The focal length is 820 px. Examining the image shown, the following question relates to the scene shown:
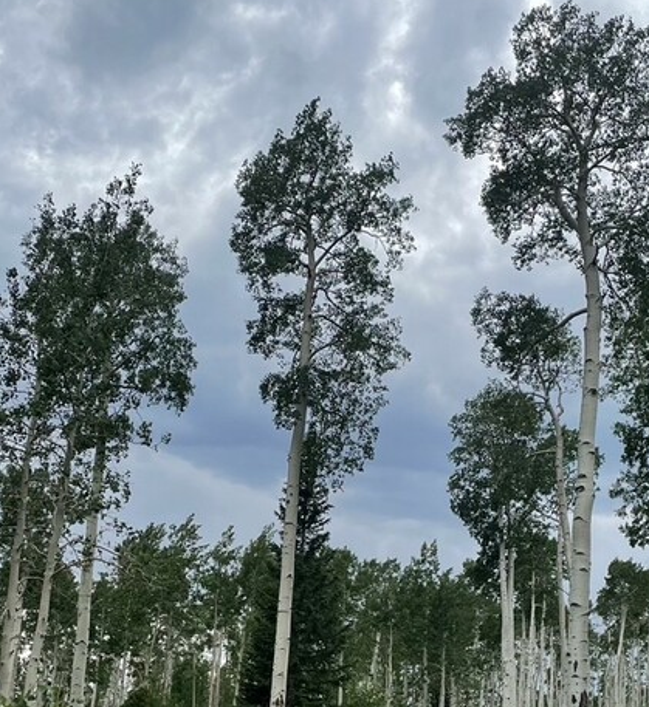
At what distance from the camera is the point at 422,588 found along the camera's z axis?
44.1m

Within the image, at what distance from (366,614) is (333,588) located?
2586 centimetres

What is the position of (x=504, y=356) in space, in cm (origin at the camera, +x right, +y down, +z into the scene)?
(361, 8, 1643)

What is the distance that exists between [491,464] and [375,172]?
12799 millimetres

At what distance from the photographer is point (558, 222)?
16905 millimetres

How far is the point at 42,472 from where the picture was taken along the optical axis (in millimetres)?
19385

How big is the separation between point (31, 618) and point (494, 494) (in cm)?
2453

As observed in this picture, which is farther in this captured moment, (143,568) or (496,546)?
(496,546)

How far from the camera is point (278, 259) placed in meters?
18.0

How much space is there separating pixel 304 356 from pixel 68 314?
5154 millimetres

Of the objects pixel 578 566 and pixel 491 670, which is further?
pixel 491 670

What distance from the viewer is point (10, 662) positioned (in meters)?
14.8

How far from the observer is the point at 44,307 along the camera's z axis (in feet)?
58.3

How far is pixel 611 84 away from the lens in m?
16.2

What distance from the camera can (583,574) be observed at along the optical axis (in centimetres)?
1287

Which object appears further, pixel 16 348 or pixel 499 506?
pixel 499 506

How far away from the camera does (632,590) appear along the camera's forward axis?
4521 cm

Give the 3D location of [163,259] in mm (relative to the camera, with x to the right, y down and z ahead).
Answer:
(-4172, -2412, 21696)

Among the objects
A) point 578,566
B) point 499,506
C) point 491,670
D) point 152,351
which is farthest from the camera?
point 491,670

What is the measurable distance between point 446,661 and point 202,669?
15361 millimetres

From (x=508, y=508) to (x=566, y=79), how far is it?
1492cm

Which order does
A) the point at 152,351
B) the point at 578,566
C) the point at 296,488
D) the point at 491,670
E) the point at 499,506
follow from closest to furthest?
1. the point at 578,566
2. the point at 296,488
3. the point at 152,351
4. the point at 499,506
5. the point at 491,670

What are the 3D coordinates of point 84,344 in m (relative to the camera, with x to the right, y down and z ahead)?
(-4.98, -0.17, 17.22)
